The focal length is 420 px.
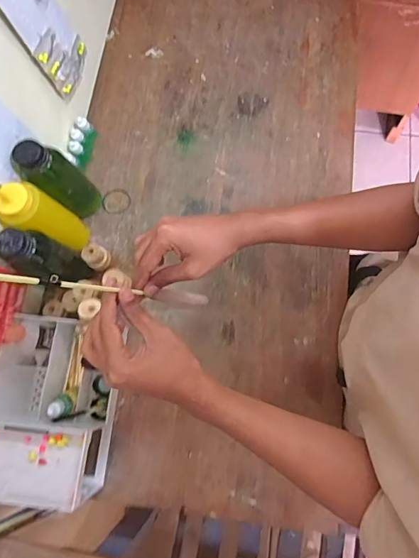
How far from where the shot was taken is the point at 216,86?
76.5 centimetres

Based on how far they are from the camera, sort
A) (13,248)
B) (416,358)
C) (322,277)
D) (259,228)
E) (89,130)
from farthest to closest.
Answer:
1. (89,130)
2. (322,277)
3. (13,248)
4. (259,228)
5. (416,358)

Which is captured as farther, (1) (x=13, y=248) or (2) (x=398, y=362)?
(1) (x=13, y=248)

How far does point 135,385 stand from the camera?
1.305 feet

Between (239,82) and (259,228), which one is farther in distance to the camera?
(239,82)

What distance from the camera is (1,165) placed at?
582 mm

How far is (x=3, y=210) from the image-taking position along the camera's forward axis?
560 mm

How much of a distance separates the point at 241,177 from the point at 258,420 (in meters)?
0.45

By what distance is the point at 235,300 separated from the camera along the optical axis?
2.237ft

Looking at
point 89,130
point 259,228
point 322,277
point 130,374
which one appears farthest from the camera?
point 89,130

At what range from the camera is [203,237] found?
43.6 centimetres

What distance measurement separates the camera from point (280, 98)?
2.413 feet

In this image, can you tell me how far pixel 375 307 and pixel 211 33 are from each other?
0.64 metres

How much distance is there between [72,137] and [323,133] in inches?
17.32

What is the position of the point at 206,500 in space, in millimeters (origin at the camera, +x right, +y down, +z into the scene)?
(-1, 313, 638)

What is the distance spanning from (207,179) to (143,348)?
405 mm

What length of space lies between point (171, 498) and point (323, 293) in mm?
375

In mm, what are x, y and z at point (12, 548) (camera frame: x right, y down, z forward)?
(-239, 327, 581)

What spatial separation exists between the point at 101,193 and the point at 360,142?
111.8 cm

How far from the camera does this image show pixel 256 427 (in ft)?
1.33

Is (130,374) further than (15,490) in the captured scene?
No

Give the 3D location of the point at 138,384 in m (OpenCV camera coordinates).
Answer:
(-0.062, 0.092, 0.396)

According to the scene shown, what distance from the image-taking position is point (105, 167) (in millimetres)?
757
